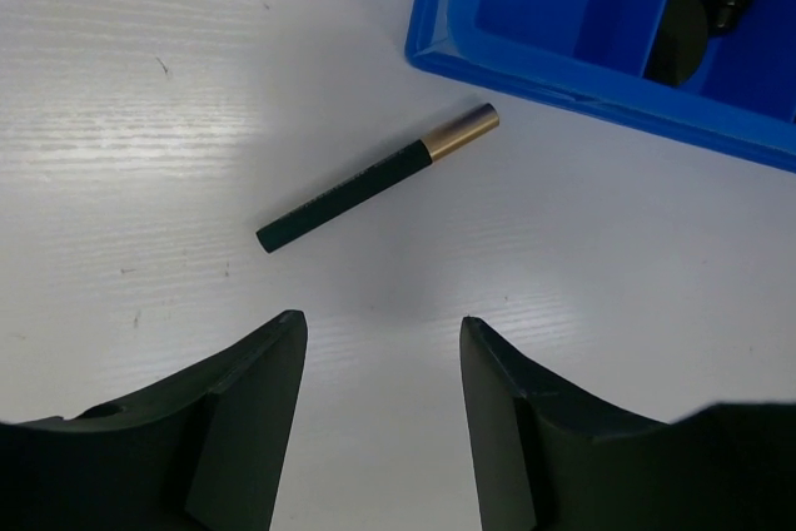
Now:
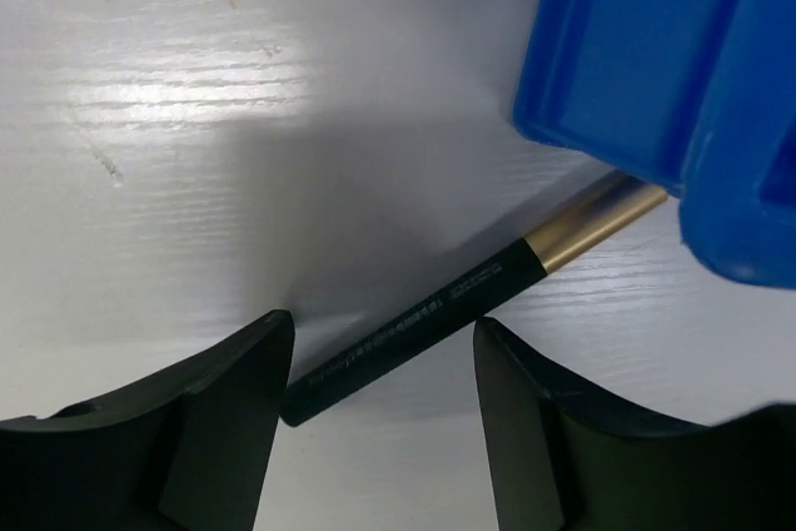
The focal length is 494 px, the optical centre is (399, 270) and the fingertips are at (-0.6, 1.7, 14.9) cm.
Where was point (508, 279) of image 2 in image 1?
[410, 162]
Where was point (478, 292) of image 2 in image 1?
[391, 165]
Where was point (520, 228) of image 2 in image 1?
[417, 133]
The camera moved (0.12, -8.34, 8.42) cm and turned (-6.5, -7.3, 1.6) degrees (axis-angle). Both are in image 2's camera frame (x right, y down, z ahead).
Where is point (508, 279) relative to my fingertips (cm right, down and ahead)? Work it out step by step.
In image 1: (410, 162)
Lens distortion: small
Corrected for the turn = (410, 162) rotated by (6.5, 7.3, -1.6) degrees = (471, 99)
Parallax in y = 99 - 279 = -180 px
Pixels from centre = 99 - 270 = -171 px
Depth = (focal length · move down - pixels from centre · move ahead) / parallax = (494 · (-8.34) - (-171) · 8.42) / (-180) = (-4119.96 - (-1439.82)) / (-180) = -2680.14 / (-180) = 14.9 cm
Right of the camera = (x - centre x) · depth / focal length = (508 - 399) · 14.9 / 494 = 3.3 cm
Down from the camera = (y - centre y) · depth / focal length = (279 - 270) · 14.9 / 494 = 0.3 cm
From the fingertips = (right, down, depth) - fingertips = (3.3, 0.3, 14.9) - (-0.6, 1.7, 14.9) = (3.9, -1.4, 0.0) cm
Is that point where the fingertips would close? maybe
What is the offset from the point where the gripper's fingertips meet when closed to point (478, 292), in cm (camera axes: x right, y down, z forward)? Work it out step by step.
In image 1: (391, 165)
Lens distortion: small
Corrected for the turn = (391, 165) rotated by (6.5, 7.3, -1.6) degrees = (451, 103)
Parallax in y = 103 - 292 = -189 px
Pixels from centre = 103 - 270 = -167 px
Depth = (focal length · move down - pixels from centre · move ahead) / parallax = (494 · (-8.34) - (-167) · 8.42) / (-189) = (-4119.96 - (-1406.14)) / (-189) = -2713.82 / (-189) = 14.4 cm
Right of the camera = (x - centre x) · depth / focal length = (478 - 399) · 14.4 / 494 = 2.3 cm
Down from the camera = (y - centre y) · depth / focal length = (292 - 270) · 14.4 / 494 = 0.6 cm
From the fingertips = (right, down, depth) - fingertips = (2.3, 0.6, 14.4) - (-0.6, 1.7, 14.9) = (2.9, -1.1, -0.5) cm
Is that point where the fingertips would close? maybe
